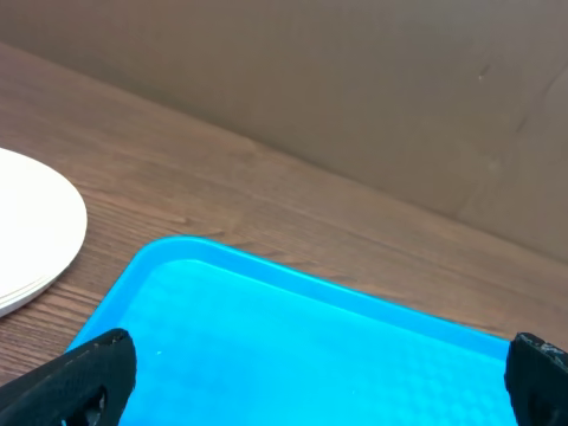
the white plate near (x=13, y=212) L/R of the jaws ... left
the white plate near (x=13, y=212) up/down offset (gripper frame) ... down: 2.0 inches
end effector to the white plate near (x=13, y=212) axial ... 7.2 inches
